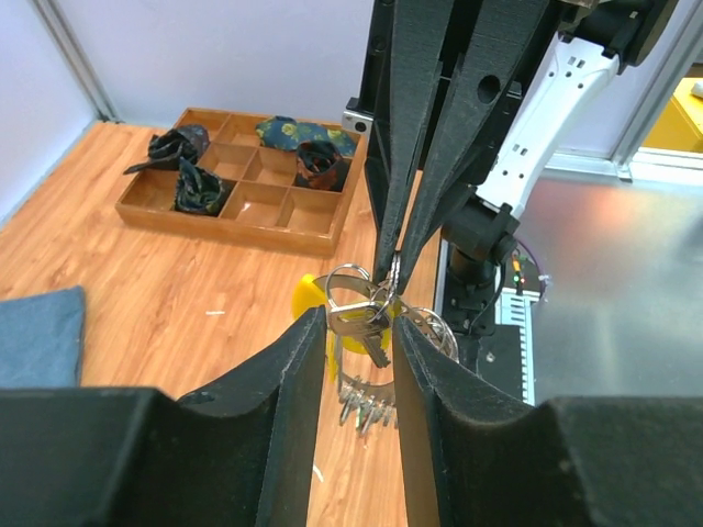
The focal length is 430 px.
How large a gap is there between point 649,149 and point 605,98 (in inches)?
6.64

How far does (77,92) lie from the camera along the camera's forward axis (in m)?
0.84

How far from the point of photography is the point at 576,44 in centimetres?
45.4

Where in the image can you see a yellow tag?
[309, 299]

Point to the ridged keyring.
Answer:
[431, 333]

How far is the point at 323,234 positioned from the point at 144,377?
0.983 feet

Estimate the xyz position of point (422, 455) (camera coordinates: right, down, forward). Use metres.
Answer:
(0.011, 0.032, 0.074)

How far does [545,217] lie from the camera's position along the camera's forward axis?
692mm

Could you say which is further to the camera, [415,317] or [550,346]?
[550,346]

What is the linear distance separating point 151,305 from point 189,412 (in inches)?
24.73

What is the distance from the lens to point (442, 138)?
15.7 cm

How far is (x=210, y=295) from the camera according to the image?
2.008 ft

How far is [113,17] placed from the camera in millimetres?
742

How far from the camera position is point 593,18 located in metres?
0.44

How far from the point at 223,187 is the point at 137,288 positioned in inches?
7.63

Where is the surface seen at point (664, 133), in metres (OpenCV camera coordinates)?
(0.792, -0.347, 1.097)

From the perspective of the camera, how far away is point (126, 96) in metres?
0.87

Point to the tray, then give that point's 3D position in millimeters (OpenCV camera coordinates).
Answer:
(225,221), at (-196, -68, 633)

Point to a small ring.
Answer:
(352, 266)

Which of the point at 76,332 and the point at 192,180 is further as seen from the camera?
the point at 192,180
